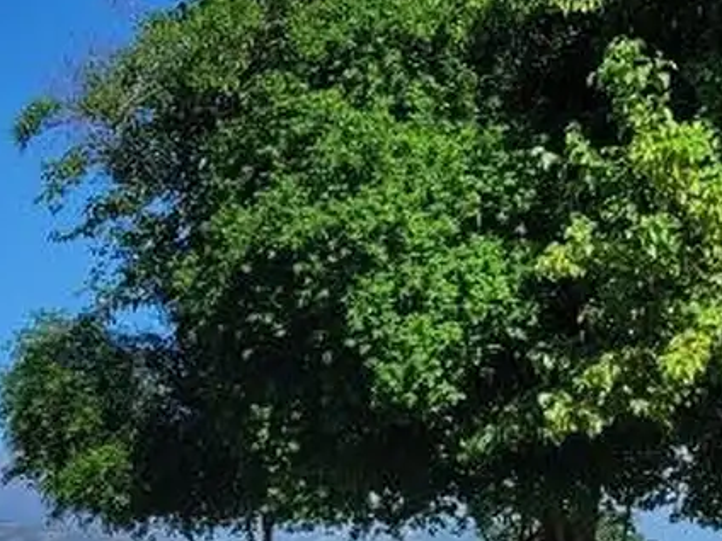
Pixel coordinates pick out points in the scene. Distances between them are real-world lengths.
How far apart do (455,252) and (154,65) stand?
5.10 m

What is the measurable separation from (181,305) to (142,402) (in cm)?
382

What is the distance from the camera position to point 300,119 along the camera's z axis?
19.9 meters

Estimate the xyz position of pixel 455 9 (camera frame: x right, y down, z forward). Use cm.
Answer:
(87, -242, 2041)

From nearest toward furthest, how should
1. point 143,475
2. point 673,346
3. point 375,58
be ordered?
point 673,346 → point 375,58 → point 143,475

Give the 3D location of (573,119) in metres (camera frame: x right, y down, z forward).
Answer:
(1.89, -1.35, 19.82)

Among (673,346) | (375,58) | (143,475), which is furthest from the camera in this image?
(143,475)

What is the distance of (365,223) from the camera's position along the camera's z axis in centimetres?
1835

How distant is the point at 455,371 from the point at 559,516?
3.74m

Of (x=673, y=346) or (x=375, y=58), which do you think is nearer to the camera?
(x=673, y=346)

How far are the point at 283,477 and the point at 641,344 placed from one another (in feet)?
15.4

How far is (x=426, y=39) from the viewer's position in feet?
66.6

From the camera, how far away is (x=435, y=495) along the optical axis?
21940mm

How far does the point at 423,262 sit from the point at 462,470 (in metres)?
3.58

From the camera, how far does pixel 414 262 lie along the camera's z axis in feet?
60.4

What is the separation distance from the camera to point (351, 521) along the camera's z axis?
2303 cm

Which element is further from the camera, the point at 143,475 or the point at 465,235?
the point at 143,475

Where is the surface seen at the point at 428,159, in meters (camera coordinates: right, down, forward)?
(0.58, -0.97, 19.14)

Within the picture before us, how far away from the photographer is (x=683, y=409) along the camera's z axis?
2005 centimetres

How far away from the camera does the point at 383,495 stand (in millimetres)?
22122

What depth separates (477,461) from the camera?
2055cm

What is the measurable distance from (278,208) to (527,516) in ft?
14.9

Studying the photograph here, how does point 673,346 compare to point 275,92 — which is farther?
point 275,92
